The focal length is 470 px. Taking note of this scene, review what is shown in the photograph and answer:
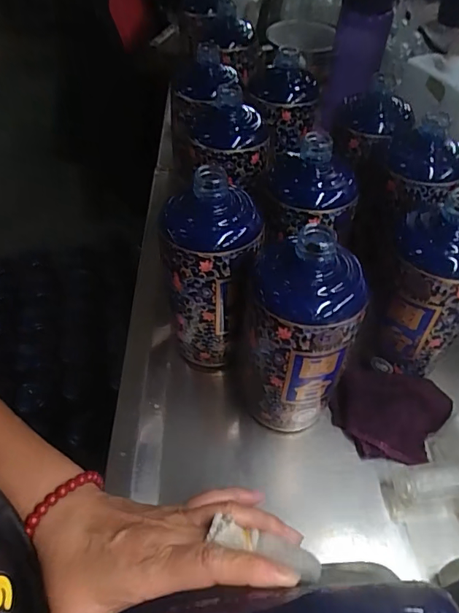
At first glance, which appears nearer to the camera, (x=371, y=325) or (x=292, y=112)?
(x=371, y=325)

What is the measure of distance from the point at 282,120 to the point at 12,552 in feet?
1.515

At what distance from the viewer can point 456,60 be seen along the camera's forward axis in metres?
0.491

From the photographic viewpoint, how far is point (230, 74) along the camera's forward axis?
0.527 m

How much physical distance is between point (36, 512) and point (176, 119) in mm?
424

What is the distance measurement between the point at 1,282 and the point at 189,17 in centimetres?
79.3

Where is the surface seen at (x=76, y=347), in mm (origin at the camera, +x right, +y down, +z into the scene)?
(-329, 89, 1006)

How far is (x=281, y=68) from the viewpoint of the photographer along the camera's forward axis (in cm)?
51.3

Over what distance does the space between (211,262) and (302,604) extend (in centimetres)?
22.0

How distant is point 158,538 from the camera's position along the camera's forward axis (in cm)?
26.5

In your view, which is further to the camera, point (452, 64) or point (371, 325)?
point (452, 64)

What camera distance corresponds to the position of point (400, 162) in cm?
42.6

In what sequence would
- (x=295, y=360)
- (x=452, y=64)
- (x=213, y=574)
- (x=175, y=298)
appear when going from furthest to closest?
(x=452, y=64) > (x=175, y=298) > (x=295, y=360) > (x=213, y=574)

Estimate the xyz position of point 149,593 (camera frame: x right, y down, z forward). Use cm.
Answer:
(-4.2, 15.3, 24.6)

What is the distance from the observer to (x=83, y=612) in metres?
0.250

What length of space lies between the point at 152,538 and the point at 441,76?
1.715 feet

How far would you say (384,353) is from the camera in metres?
0.403

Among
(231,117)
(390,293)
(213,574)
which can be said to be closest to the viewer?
(213,574)

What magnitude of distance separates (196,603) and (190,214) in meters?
0.252

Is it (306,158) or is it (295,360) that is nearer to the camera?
(295,360)

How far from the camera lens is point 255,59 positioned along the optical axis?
0.611 meters

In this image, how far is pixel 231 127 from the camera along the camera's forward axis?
44.3 centimetres

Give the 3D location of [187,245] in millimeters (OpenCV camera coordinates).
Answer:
(-31, -46, 352)
